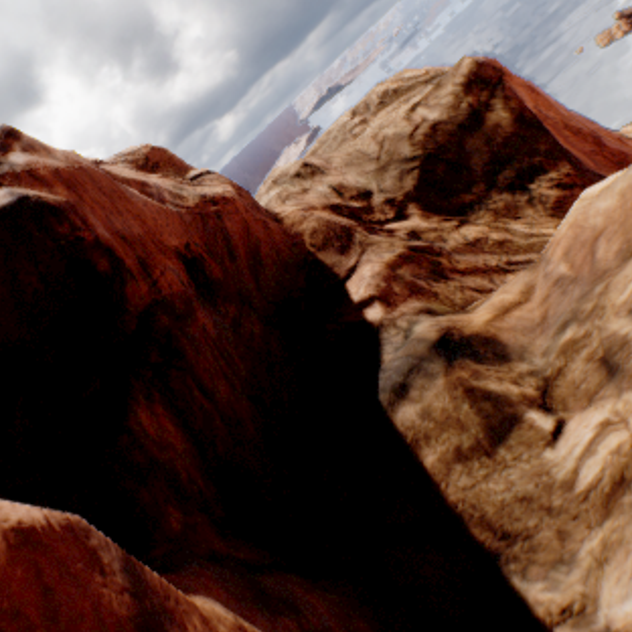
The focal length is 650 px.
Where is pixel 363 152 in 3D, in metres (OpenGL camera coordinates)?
(1.16, 4.44, -17.42)

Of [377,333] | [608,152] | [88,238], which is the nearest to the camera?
[88,238]

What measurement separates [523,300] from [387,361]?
198cm

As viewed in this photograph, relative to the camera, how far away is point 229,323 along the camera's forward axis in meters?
10.7

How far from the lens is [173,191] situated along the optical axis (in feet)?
40.5

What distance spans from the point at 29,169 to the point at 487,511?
705 cm

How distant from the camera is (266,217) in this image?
1374 centimetres

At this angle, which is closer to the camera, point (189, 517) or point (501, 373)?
point (189, 517)

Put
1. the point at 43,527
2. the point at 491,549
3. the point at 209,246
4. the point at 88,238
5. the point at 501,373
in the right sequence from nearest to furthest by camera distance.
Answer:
the point at 43,527 < the point at 491,549 < the point at 88,238 < the point at 501,373 < the point at 209,246

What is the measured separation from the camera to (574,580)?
628 cm

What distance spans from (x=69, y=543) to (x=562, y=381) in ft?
19.0

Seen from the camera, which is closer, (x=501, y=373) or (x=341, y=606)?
(x=341, y=606)

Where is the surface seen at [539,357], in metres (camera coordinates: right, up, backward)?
(2.58, -0.43, -8.46)

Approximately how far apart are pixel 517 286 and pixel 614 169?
711 centimetres

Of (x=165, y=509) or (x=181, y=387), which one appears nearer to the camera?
(x=165, y=509)

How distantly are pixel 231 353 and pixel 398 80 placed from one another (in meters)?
13.8

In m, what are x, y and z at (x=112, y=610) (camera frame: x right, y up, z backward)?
(-1.16, -1.62, -3.65)

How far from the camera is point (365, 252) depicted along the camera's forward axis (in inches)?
480

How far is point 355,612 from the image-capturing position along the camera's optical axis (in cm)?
662

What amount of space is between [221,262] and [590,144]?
9736mm

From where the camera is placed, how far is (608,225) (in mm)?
8392

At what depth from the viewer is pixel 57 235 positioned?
7494mm

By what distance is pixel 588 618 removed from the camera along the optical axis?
598cm
